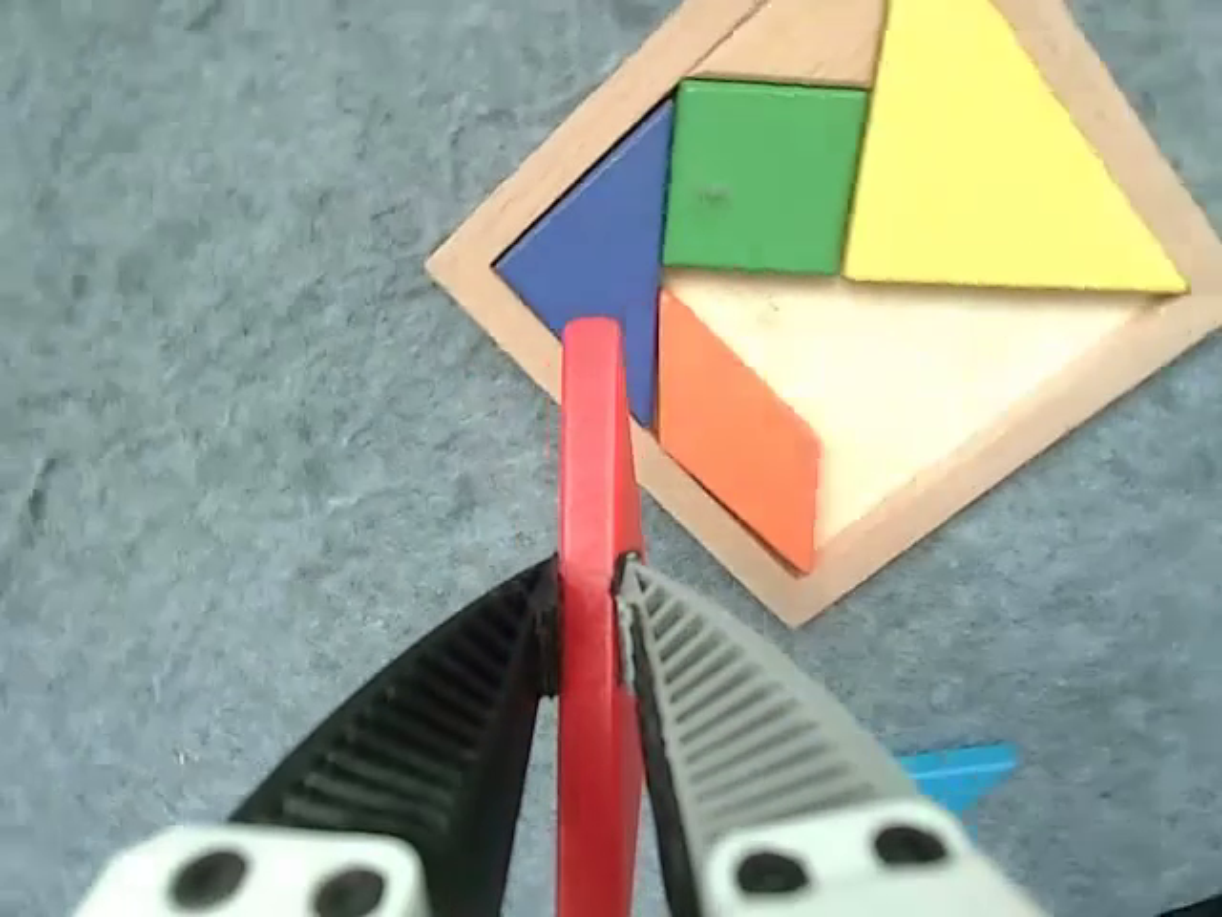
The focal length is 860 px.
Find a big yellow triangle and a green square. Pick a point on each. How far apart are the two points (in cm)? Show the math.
Big yellow triangle: pixel (986, 190), depth ~ 16.6 cm
Green square: pixel (766, 151), depth ~ 16.3 cm
Difference in the image plane ~ 4.3 cm
Depth difference = 16.6 - 16.3 = 0.3 cm
Total distance = sqrt(difference in the image plane**2 + depth difference**2) = sqrt(4.3**2 + 0.3**2) = 4.3 cm
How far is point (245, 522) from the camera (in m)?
0.21
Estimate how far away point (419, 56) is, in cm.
16.9
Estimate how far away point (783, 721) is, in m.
0.09
